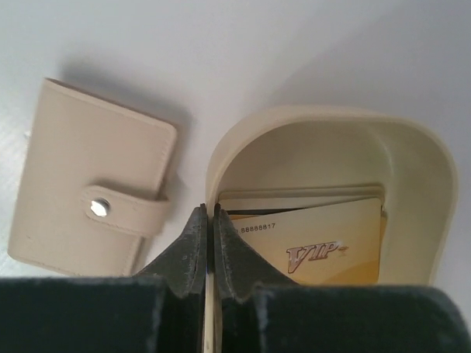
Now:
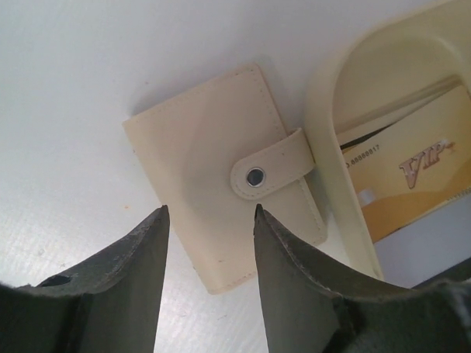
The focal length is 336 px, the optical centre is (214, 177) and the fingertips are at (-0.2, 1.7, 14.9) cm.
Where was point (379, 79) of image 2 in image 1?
[304, 162]
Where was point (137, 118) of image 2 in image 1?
[57, 88]
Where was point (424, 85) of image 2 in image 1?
[347, 183]
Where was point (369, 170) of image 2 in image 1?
[257, 242]
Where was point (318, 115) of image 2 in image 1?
[209, 175]
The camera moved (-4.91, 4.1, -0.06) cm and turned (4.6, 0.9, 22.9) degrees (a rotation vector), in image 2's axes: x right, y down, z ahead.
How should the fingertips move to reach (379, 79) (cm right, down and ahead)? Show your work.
Same point in image 1: (304, 162)
Lens distortion: small
Without the rotation = (304, 162) rotated by (-4.6, -0.9, -22.9) degrees = (291, 156)
Shift in x = 291 - 379 = -88 px
Pixels from centre = 291 - 214 = 77 px
Depth = (focal length × move right - pixels from centre × move ahead) / shift = (336 × (-4.91) - 77 × (-0.06)) / (-88) = (-1649.76 - (-4.62)) / (-88) = -1645.14 / (-88) = 18.7 cm
Right of the camera = (x - centre x) × depth / focal length = (379 - 214) × 18.7 / 336 = 9.2 cm
Down from the camera = (y - centre y) × depth / focal length = (79 - 177) × 18.7 / 336 = -5.5 cm
From the fingertips = (right, down, depth) - fingertips = (9.2, -5.5, 18.7) - (-0.2, 1.7, 14.9) = (9.4, -7.2, 3.8) cm
If I closed now, would that point be between the fingertips? no
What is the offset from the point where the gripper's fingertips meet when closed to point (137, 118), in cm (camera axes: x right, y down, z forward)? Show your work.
Same point in image 1: (57, 88)
Lens distortion: small
Without the rotation = (57, 88) rotated by (-4.6, -0.9, -22.9) degrees = (35, 183)
Shift in x = 35 - 137 = -102 px
Pixels from centre = 35 - 214 = -179 px
Depth = (focal length × move right - pixels from centre × move ahead) / shift = (336 × (-4.91) - (-179) × (-0.06)) / (-102) = (-1649.76 - 10.74) / (-102) = -1660.5 / (-102) = 16.3 cm
Right of the camera = (x - centre x) × depth / focal length = (137 - 214) × 16.3 / 336 = -3.7 cm
Down from the camera = (y - centre y) × depth / focal length = (118 - 177) × 16.3 / 336 = -2.9 cm
From the fingertips = (right, down, depth) - fingertips = (-3.7, -2.9, 16.3) - (-0.2, 1.7, 14.9) = (-3.5, -4.6, 1.4) cm
If I closed now, would that point be between the fingertips? no
